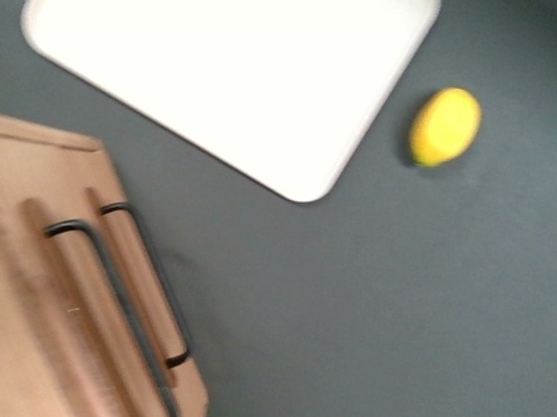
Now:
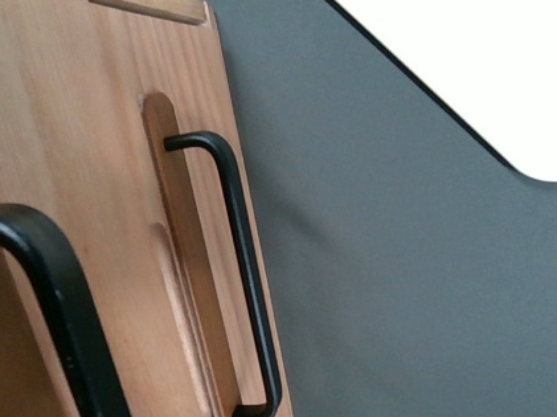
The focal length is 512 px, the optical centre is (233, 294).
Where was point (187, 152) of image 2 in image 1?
[113, 214]
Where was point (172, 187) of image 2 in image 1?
[108, 233]
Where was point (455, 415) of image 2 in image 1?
[304, 356]
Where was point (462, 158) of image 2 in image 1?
[261, 200]
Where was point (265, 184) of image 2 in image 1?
[153, 238]
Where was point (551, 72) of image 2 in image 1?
[290, 149]
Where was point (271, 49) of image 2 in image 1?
[141, 159]
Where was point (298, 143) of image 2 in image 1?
[168, 209]
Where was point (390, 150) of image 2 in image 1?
[222, 203]
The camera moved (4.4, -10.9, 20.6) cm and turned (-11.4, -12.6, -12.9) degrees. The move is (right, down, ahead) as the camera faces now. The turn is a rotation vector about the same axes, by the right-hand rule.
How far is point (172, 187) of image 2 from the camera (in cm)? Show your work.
Match in image 1: (108, 233)
Lens distortion: small
Corrected for the turn = (108, 233) rotated by (11.4, 12.6, 12.9) degrees = (248, 114)
Parallax in x = 248 - 172 = 76 px
Pixels from centre = 248 - 233 = 15 px
Depth = (focal length * move right - pixels from centre * move ahead) / parallax = (512 * 4.4 - 15 * 20.6) / 76 = (2252.8 - 309) / 76 = 1943.8 / 76 = 25.6 cm
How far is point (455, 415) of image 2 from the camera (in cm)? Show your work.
Match in image 1: (304, 356)
Lens distortion: small
Corrected for the turn = (304, 356) rotated by (11.4, 12.6, 12.9) degrees = (418, 283)
Parallax in y = 283 - 415 = -132 px
Pixels from centre = 283 - 294 = -11 px
Depth = (focal length * move down - pixels from centre * move ahead) / parallax = (512 * (-10.9) - (-11) * 20.6) / (-132) = (-5580.8 - (-226.6)) / (-132) = -5354.2 / (-132) = 40.6 cm
